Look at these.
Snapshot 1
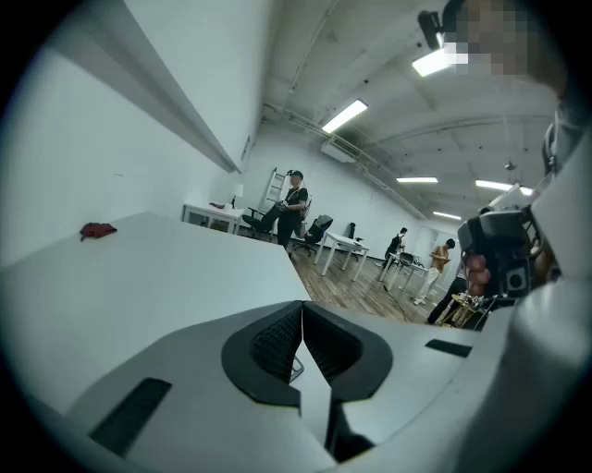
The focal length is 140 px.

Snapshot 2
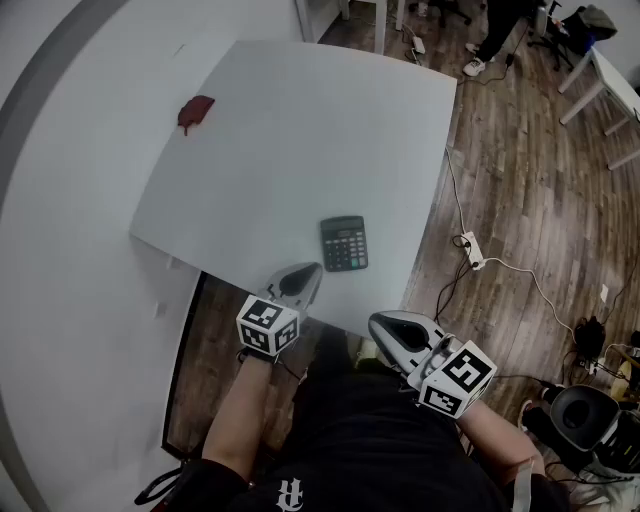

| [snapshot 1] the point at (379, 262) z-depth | 4.61 metres |
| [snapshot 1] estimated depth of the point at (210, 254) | 0.56 metres |
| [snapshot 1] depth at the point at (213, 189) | 1.91 metres |
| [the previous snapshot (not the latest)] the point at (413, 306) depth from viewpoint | 2.08 metres |
